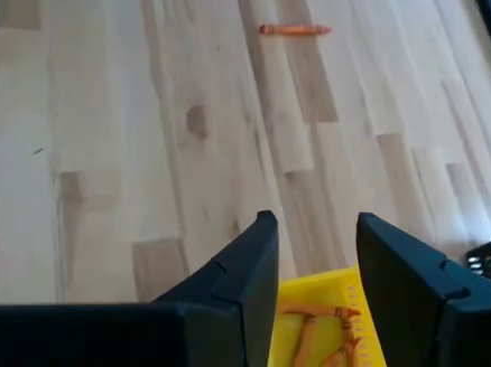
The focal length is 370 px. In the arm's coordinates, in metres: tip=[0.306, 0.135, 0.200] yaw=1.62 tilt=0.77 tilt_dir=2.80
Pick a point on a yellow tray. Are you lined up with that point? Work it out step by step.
Yellow tray: at (315, 299)
Where the gripper would land if lowered vertically: (211, 268)
Error right in the picture ~ 0.092 m
Error up in the picture ~ -0.024 m
Picture right, in the arm's axes = (cos(yaw), sin(yaw)) = (cos(1.62), sin(1.62)) = (-0.049, 0.999)
Picture up, in the arm's axes = (-sin(yaw), cos(yaw)) = (-0.999, -0.049)
Move = error right * picture right + error up * picture up = 0.092 * (-0.049, 0.999) + (-0.024) * (-0.999, -0.049) = (0.019, 0.093) m
New position = tip + move = (0.306, 0.135) + (0.019, 0.093) = (0.325, 0.228) m
Length of the move = sqrt(0.019**2 + 0.093**2) = 0.095 m
Lined up (within 0.02 m)? 0.095 >= 0.02, so no
